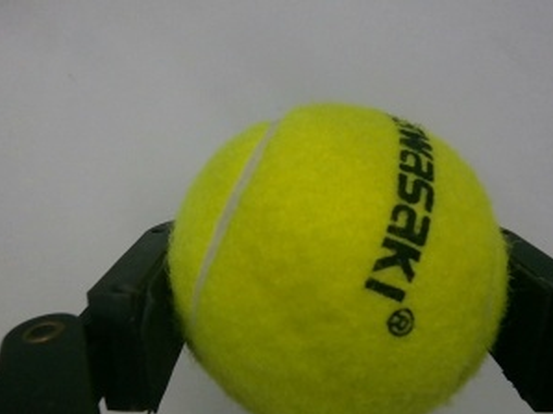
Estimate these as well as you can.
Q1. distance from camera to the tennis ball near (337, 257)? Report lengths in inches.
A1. 2.3 in

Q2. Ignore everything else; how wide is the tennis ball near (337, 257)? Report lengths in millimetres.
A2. 59 mm

